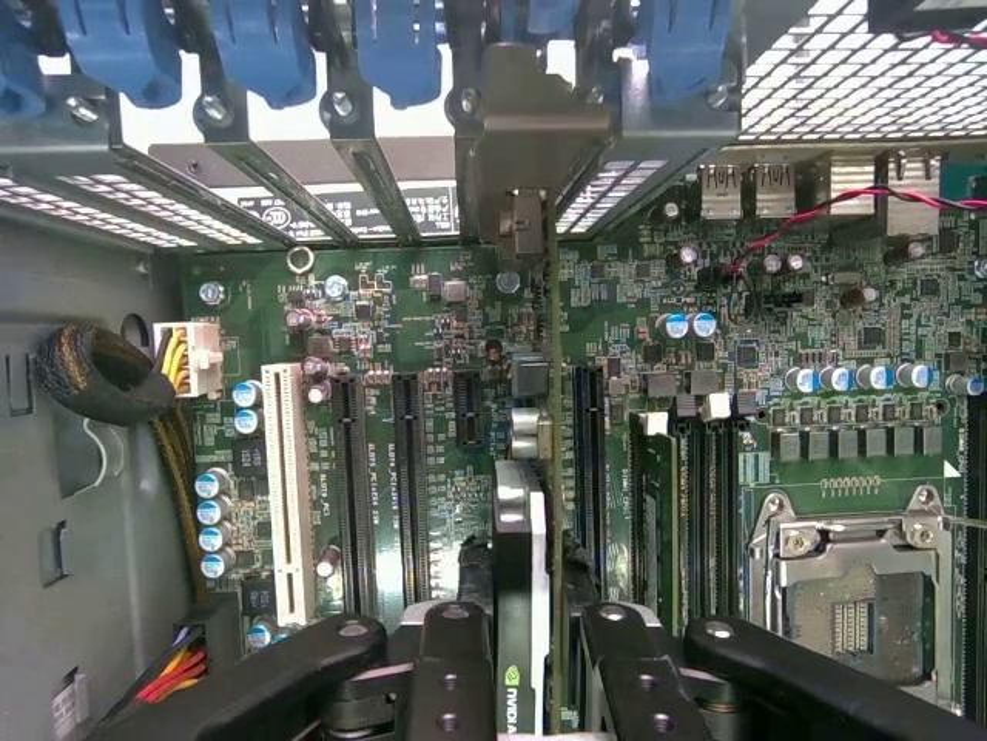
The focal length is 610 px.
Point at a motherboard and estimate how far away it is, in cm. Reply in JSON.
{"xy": [765, 425], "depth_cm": 21.4}
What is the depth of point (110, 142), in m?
0.097
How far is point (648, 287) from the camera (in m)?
0.210
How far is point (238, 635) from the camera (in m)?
0.203
